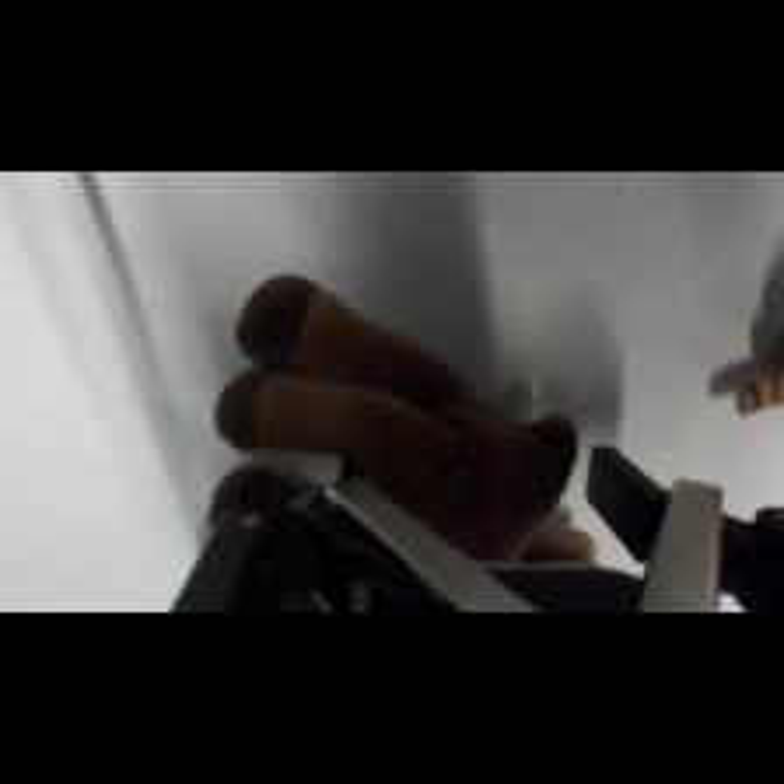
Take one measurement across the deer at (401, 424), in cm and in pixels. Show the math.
Actual size: about 11.5 cm
Edge pixels: (244, 351), (558, 497)
Size in pixels = sqrt((558 - 244)^2 + (497 - 351)^2) = 346 px
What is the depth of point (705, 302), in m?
0.16
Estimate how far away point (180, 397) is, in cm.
16.3
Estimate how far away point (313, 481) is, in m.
0.18
